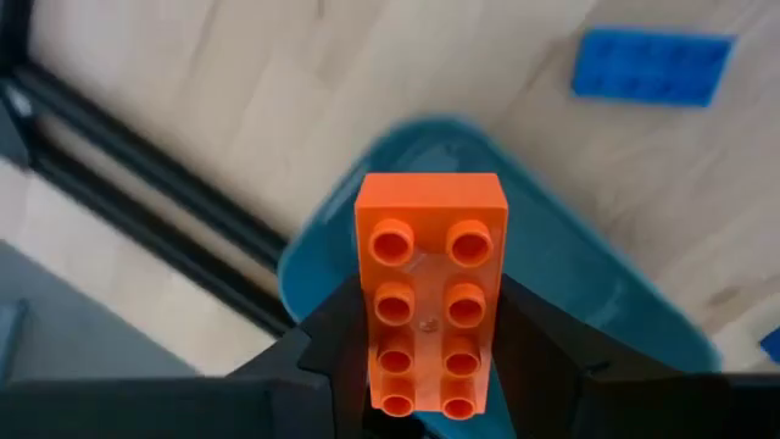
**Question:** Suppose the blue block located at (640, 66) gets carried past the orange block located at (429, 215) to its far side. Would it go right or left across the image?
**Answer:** left

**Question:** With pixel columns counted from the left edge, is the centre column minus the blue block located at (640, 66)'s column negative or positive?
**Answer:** negative

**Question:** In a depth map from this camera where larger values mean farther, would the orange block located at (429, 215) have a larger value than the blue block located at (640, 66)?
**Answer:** no

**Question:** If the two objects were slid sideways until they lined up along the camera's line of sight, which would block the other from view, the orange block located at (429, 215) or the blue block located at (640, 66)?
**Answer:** the orange block

